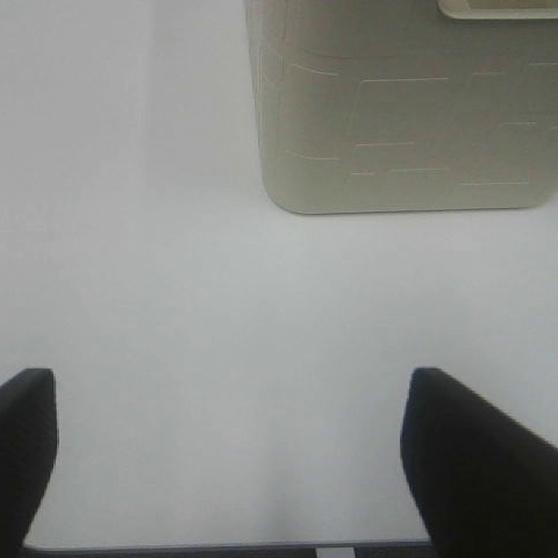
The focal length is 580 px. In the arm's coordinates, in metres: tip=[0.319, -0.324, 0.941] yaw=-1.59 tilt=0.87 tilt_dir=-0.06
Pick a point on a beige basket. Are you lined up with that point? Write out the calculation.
Beige basket: at (403, 104)
Where the gripper would land, going straight down: (201, 513)
Error right in the picture ≈ 0.104 m
Error up in the picture ≈ 0.197 m
Picture right, in the arm's axes = (cos(yaw), sin(yaw)) = (cos(-1.59), sin(-1.59)) = (-0.019, -1.000)
Picture up, in the arm's axes = (-sin(yaw), cos(yaw)) = (1.000, -0.019)
Move = error right × picture right + error up × picture up = 0.104 × (-0.019, -1.000) + 0.197 × (1.000, -0.019) = (0.195, -0.108) m
Goal = tip + move = (0.319, -0.324) + (0.195, -0.108) = (0.514, -0.432) m
Distance to move = √(0.195² + (-0.108)²) = 0.223 m
Lined up (within 0.02 m)? 0.223 ≥ 0.02, so no
